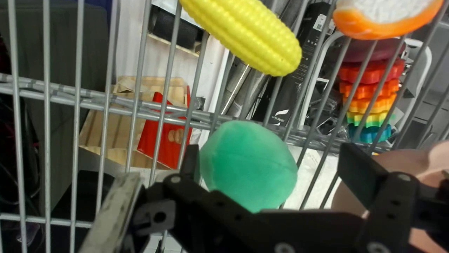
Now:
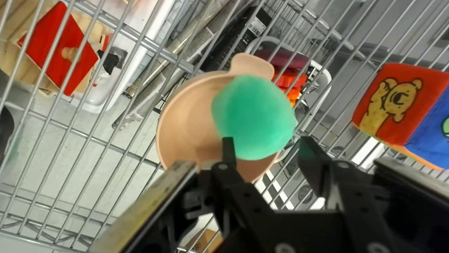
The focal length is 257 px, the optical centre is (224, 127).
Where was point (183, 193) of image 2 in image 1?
on the gripper
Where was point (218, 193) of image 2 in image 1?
on the gripper
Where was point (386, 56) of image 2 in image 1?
out of view
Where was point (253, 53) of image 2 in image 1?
[329, 54]
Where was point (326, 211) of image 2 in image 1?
on the gripper
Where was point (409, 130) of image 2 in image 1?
out of view
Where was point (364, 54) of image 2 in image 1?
out of view
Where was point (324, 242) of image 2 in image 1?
on the gripper
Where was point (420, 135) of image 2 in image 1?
out of view
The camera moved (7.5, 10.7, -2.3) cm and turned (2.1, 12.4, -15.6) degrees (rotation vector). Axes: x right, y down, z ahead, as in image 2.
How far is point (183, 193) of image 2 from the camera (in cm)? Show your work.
Match in image 1: it moves with the camera, so can't triangulate
Estimated depth ≈ 11.3 cm
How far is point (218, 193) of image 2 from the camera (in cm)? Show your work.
Match in image 1: it moves with the camera, so can't triangulate
Estimated depth ≈ 9.6 cm
